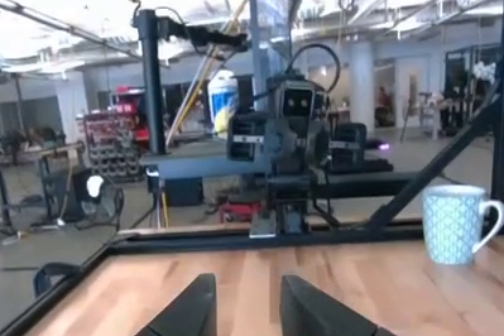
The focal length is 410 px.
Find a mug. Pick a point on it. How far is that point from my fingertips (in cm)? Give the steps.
Where the fingertips would meet: at (250, 292), depth ≈ 11.0 cm
Mug: at (456, 205), depth ≈ 47.7 cm
Forward = object depth - fingertip depth = 47.7 - 11.0 = 36.7 cm
Right of the fingertips ≈ 27.7 cm
Down from the fingertips ≈ -3.8 cm
Distance = sqrt(forward^2 + right^2 + down^2) = sqrt(36.7^2 + 27.7^2 + (-3.8)^2) = 46.1 cm
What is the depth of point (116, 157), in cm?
351.5
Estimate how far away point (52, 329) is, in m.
0.428
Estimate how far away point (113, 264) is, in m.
0.563
